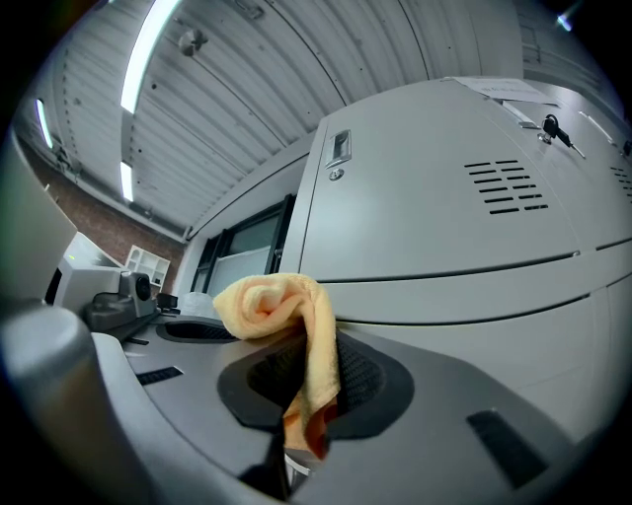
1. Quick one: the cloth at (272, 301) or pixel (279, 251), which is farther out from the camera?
Pixel (279, 251)
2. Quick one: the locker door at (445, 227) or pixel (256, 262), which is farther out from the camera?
Pixel (256, 262)
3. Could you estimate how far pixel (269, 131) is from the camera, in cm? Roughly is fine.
127 cm
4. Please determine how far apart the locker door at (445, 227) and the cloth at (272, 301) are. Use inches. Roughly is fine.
5 in
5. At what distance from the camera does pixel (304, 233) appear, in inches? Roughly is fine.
7 in
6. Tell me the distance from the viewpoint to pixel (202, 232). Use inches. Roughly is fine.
115 in
